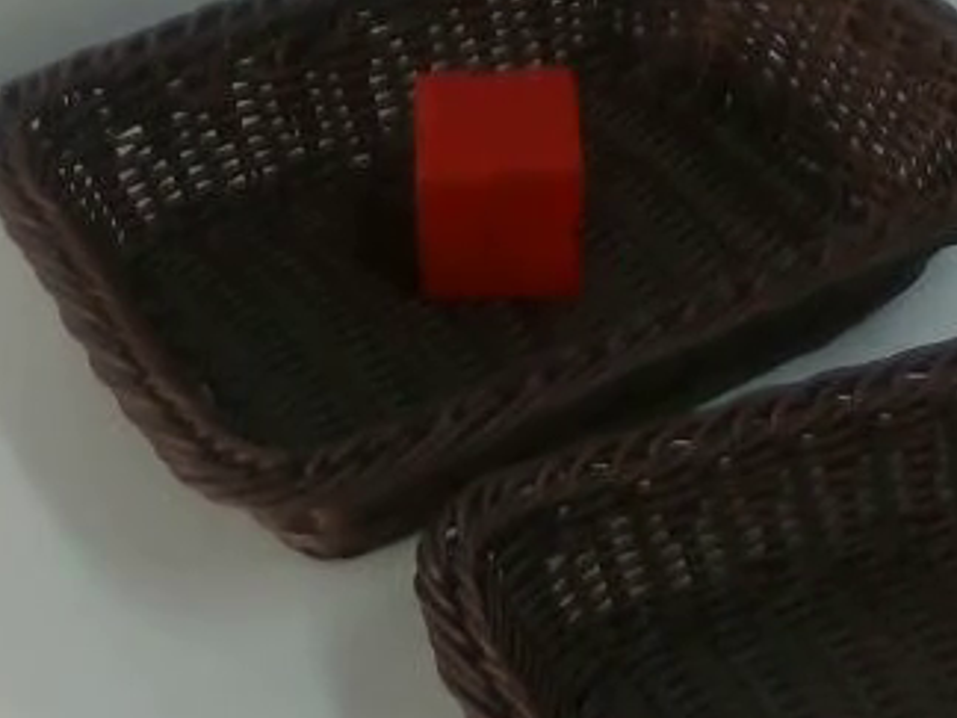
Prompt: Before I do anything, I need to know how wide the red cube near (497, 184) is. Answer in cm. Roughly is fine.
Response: Maybe 5 cm.

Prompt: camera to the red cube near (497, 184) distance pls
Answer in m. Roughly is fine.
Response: About 0.53 m.

